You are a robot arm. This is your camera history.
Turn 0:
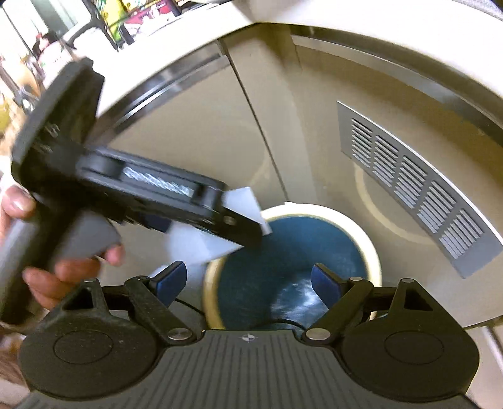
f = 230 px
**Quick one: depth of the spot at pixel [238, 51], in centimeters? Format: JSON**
{"estimate_cm": 24.9}

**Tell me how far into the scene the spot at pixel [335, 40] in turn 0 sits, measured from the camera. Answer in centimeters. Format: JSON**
{"estimate_cm": 16.2}

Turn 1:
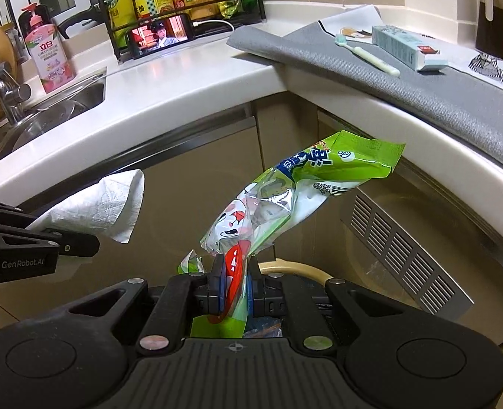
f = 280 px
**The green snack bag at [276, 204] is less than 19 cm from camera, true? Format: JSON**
{"estimate": true}

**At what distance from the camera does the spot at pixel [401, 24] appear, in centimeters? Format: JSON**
{"estimate_cm": 47.7}

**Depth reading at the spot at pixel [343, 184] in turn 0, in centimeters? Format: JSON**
{"estimate_cm": 36.1}

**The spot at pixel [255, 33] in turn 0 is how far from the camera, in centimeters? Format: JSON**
{"estimate_cm": 23.6}

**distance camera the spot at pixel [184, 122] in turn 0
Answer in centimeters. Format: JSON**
{"estimate_cm": 28.9}

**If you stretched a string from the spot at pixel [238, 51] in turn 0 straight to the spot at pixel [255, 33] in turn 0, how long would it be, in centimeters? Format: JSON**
{"estimate_cm": 3.3}

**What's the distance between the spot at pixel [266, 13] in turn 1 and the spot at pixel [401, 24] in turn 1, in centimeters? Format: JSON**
{"estimate_cm": 36.5}

